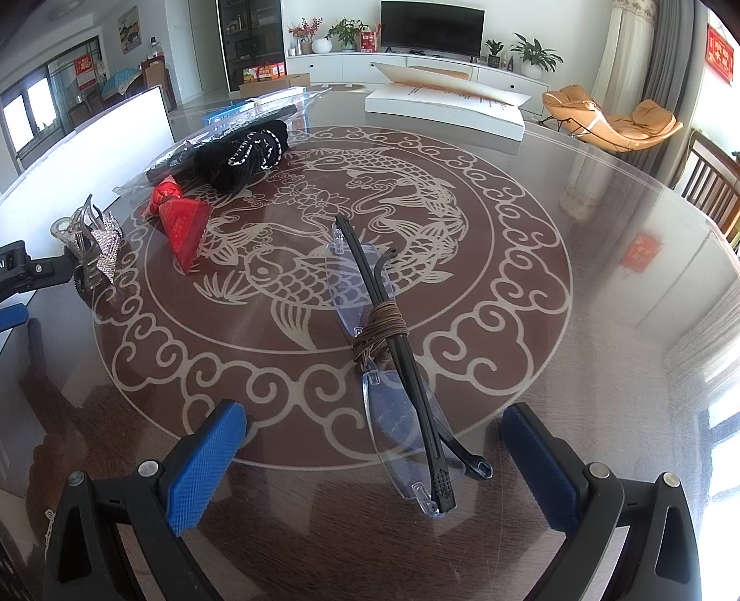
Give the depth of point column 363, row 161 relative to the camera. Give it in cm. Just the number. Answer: 24.5
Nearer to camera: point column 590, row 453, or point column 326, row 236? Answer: point column 590, row 453
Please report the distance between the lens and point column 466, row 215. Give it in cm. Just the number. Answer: 19.6
